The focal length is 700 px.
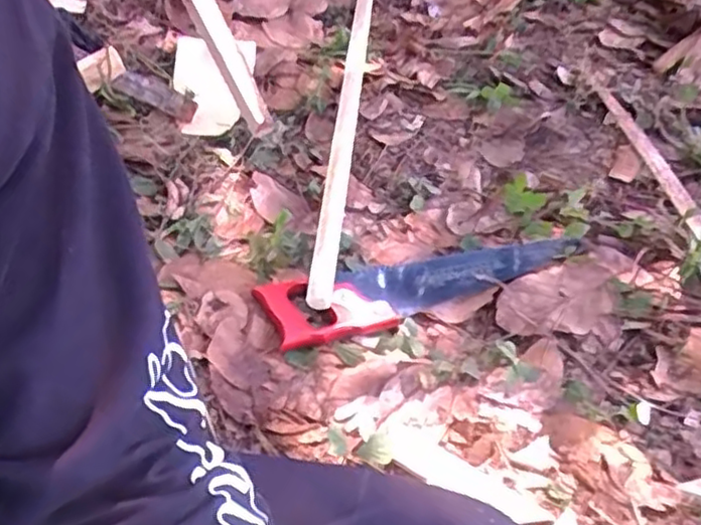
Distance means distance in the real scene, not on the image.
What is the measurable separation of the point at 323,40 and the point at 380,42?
0.318 ft

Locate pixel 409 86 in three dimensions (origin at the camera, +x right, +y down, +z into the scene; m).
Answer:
(0.092, -0.274, 1.082)

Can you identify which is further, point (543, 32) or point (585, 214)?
point (543, 32)

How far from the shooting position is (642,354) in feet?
2.567

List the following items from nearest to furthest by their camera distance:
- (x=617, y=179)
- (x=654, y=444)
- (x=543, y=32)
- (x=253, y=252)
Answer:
1. (x=654, y=444)
2. (x=253, y=252)
3. (x=617, y=179)
4. (x=543, y=32)

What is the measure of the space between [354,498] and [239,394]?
312 mm

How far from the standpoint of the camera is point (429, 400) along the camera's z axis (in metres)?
0.710

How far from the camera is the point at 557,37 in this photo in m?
1.218

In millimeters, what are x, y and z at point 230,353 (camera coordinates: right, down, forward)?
(-127, 96, 732)

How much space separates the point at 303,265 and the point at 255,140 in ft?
0.798

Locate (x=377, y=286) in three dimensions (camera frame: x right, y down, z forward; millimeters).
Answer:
(32, 28, 825)

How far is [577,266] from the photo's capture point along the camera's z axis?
0.845 m

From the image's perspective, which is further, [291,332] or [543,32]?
[543,32]

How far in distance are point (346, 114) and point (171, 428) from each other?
0.736 metres

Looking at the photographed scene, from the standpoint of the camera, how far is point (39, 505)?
12.74 inches

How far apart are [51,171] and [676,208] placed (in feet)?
2.746

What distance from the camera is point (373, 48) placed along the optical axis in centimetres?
114.3

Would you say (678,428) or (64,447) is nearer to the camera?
(64,447)

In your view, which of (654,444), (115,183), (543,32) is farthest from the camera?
(543,32)

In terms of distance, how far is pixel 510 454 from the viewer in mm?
673

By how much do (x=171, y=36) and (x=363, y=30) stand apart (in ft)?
1.043

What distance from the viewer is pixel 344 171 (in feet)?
3.021

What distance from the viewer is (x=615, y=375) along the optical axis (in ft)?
2.529
